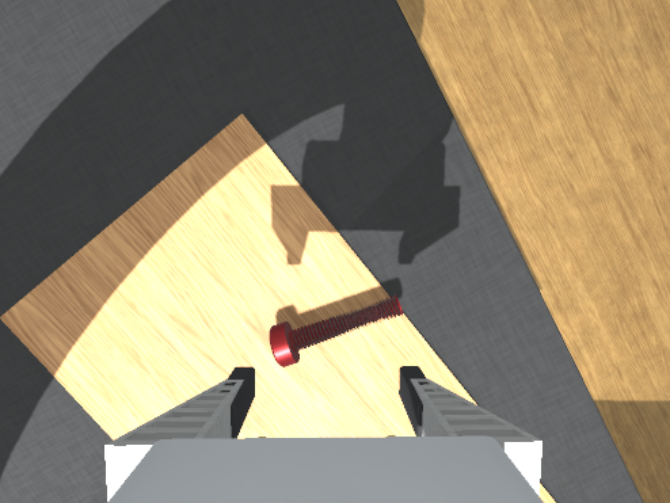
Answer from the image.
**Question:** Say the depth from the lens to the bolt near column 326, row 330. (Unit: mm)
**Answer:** ~227 mm.

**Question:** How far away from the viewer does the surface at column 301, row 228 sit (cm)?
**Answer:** ~24.2 cm.

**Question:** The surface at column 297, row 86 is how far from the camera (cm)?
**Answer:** ~23.5 cm.

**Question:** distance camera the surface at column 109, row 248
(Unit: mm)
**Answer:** ~242 mm.

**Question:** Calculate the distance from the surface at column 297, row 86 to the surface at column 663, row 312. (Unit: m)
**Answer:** ~1.453 m.

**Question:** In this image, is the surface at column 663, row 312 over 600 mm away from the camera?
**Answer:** Yes.

